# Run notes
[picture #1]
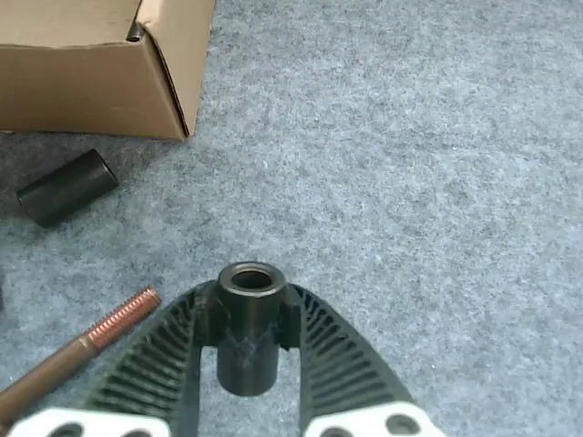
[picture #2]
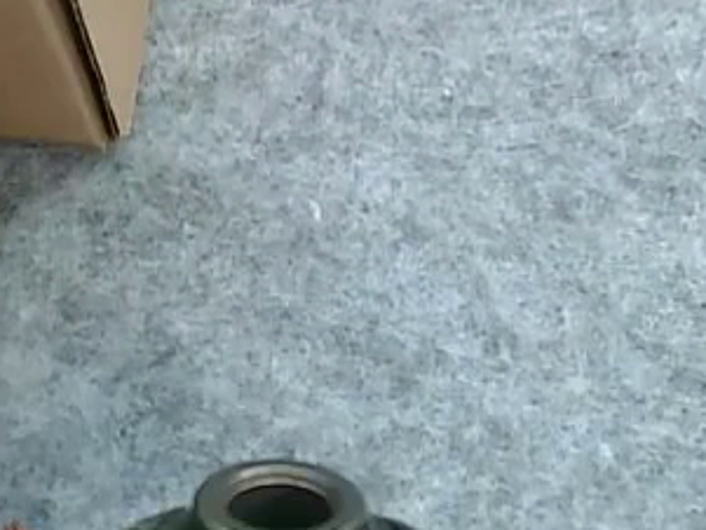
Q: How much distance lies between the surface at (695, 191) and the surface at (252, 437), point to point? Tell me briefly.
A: Roughly 3.4 inches in a straight line.
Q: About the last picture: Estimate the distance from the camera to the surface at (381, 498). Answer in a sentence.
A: The camera is 6.4 inches from the surface at (381, 498).
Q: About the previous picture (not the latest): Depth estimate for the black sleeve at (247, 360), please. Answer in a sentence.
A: That's 4.3 inches.
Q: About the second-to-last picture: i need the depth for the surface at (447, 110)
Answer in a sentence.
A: The surface at (447, 110) sits about 7.7 inches away.
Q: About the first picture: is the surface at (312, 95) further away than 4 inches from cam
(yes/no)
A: yes
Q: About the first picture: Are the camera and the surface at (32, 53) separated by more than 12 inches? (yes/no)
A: no
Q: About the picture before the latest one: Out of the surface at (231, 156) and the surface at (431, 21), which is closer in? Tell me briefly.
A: The surface at (231, 156).
